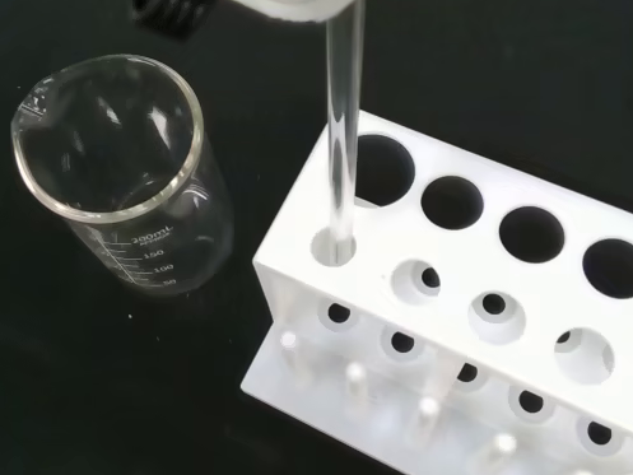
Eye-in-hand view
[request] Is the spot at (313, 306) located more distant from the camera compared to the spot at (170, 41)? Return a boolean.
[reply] false
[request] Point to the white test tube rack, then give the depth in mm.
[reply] (501, 327), 276 mm
